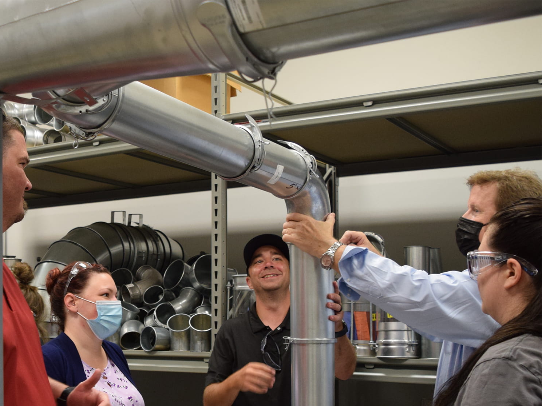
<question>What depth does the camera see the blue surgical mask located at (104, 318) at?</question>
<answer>3.2 metres</answer>
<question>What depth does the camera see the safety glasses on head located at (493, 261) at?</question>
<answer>2.3 metres</answer>
